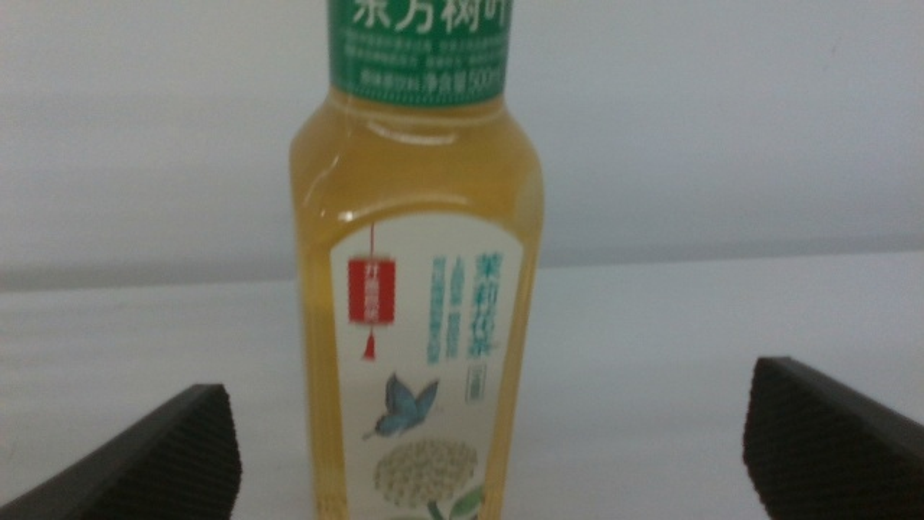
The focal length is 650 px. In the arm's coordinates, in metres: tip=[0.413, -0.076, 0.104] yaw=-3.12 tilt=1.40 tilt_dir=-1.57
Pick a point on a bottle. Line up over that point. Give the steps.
Bottle: pixel (419, 289)
Spot straight below the gripper: below the image
Error right in the image ≈ -0.014 m
Error up in the image ≈ 0.034 m
Image right, in the arm's axes = (cos(yaw), sin(yaw)) = (cos(-3.12), sin(-3.12)) = (-1.000, -0.022)
Image up, in the arm's axes = (-sin(yaw), cos(yaw)) = (0.022, -1.000)
Move = error right · image right + error up · image up = -0.014 · (-1.000, -0.022) + 0.034 · (0.022, -1.000) = (0.015, -0.034) m
Target = tip + move = (0.413, -0.076) + (0.015, -0.034) = (0.428, -0.110) m
Distance to move = √(0.015² + (-0.034)²) = 0.037 m
Lined up before moving (within 0.02 m)? 0.037 ≥ 0.02, so no
